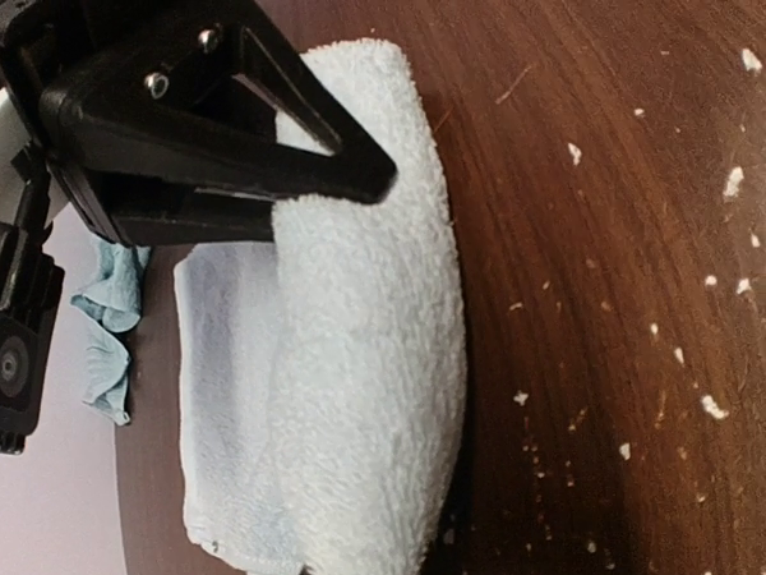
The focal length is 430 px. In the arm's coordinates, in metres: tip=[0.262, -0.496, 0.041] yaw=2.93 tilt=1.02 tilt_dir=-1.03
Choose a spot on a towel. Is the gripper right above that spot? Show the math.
Towel: at (324, 335)
Going straight down, the gripper lands at: (442, 525)
Gap right in the image ≈ 0.013 m (measured in the arm's xy plane; from this camera angle, the point appears left of the landing spot)
Gap up in the image ≈ 0.045 m
Image right, in the arm's axes = (cos(yaw), sin(yaw)) = (cos(2.93), sin(2.93)) = (-0.978, 0.210)
Image up, in the arm's axes = (-sin(yaw), cos(yaw)) = (-0.210, -0.978)
Move = gap right × image right + gap up × image up = 0.013 × (-0.978, 0.210) + 0.045 × (-0.210, -0.978) = (-0.022, -0.041) m
Target = tip + move = (0.262, -0.496) + (-0.022, -0.041) = (0.240, -0.537) m
Length of the move = √((-0.022)² + (-0.041)²) = 0.047 m
Lined up (within 0.02 m)? 0.047 ≥ 0.02, so no
